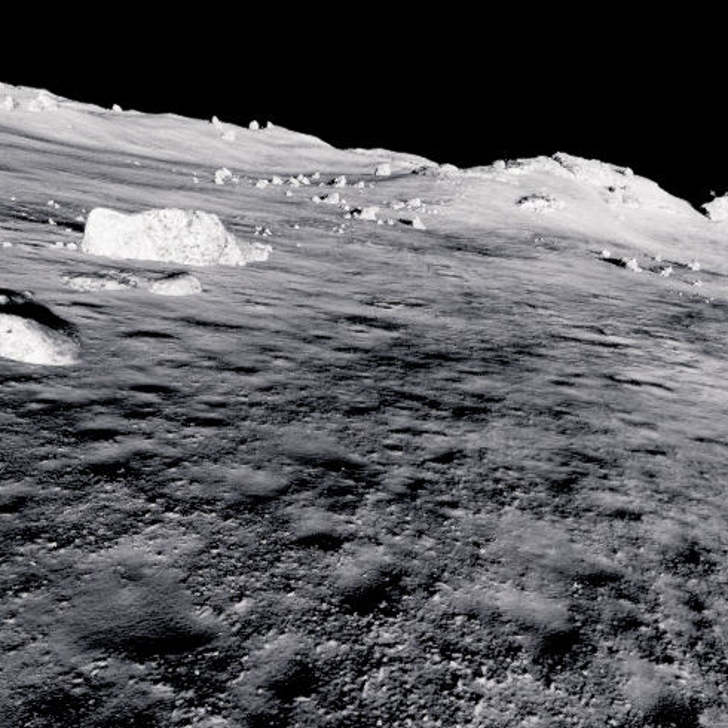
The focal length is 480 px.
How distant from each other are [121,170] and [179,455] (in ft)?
175

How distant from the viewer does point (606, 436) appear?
12.2 m

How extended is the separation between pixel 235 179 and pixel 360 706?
232ft

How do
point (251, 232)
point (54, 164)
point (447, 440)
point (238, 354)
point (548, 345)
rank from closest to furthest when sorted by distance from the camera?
point (447, 440), point (238, 354), point (548, 345), point (251, 232), point (54, 164)

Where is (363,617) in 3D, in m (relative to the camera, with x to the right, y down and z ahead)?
(-0.02, 2.81, 5.21)

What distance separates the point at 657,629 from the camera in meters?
6.18

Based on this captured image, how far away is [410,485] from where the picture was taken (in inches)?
316

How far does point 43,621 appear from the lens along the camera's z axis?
4.27 meters

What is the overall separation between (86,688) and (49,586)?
130 cm

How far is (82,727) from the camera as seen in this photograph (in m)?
3.54

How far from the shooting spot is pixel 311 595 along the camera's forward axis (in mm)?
5334

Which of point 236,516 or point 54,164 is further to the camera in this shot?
point 54,164

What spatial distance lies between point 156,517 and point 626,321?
2705 cm

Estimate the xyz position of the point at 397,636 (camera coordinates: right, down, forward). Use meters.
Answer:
(0.35, 2.94, 5.08)

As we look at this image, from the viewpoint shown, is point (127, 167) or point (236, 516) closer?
point (236, 516)

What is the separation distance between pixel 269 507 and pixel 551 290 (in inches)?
1154

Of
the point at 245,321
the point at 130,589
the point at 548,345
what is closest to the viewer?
the point at 130,589

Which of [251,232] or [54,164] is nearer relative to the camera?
[251,232]

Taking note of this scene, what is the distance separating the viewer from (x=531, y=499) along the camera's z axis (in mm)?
8445

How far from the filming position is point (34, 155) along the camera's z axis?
45118 millimetres

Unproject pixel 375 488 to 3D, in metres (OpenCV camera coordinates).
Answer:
(0.17, 2.02, 7.69)

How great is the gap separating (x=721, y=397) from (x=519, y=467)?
1258 cm

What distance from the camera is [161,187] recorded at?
4320cm
